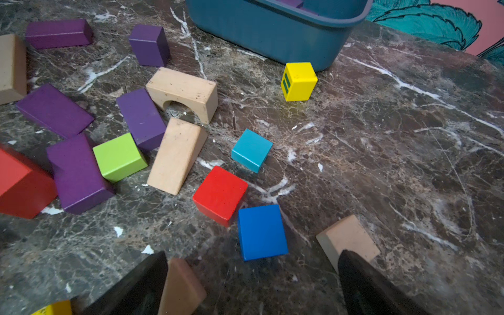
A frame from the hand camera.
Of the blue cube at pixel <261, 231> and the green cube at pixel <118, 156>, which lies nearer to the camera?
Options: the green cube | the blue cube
the blue cube
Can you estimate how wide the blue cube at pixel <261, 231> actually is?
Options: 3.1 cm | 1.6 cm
3.1 cm
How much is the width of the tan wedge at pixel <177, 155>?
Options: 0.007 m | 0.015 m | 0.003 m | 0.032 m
0.032 m
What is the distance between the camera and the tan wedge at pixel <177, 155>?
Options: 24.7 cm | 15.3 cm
15.3 cm
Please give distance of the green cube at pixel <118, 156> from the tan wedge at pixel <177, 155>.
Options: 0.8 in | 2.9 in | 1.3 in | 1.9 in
1.9 in
